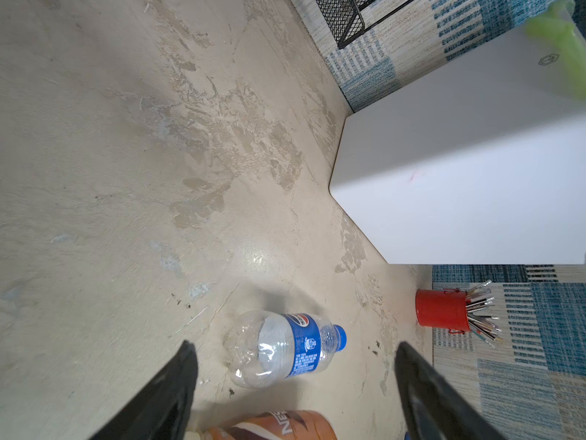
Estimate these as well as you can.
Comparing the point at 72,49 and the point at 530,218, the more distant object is the point at 530,218.
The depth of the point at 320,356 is 267 millimetres.
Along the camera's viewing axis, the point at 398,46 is 454 millimetres out.
